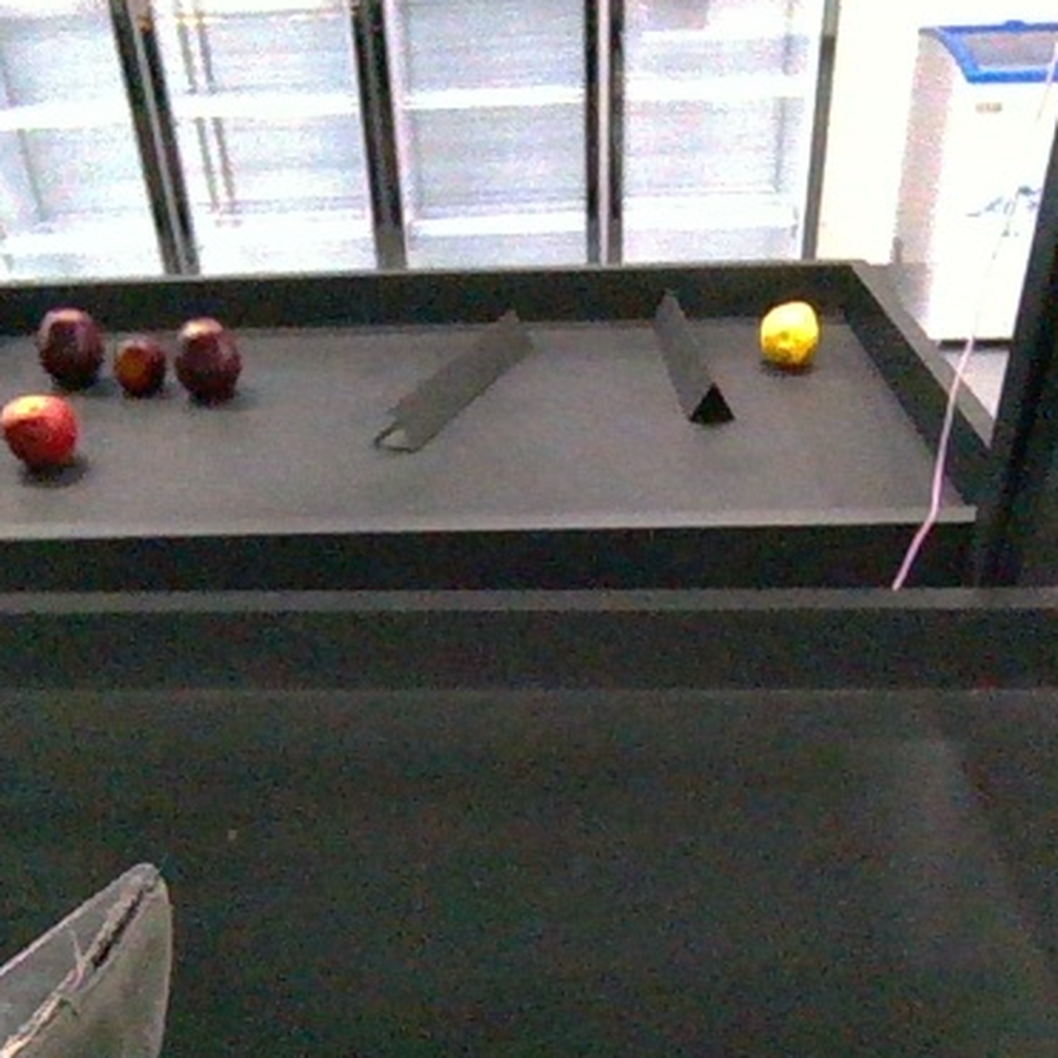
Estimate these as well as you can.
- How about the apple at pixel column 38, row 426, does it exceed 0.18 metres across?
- Nope.
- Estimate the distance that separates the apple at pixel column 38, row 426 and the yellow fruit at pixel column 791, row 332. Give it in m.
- ~0.86 metres.
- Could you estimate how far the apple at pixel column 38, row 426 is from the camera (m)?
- ~1.16 metres.
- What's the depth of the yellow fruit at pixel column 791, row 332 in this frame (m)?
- ~1.37 metres.
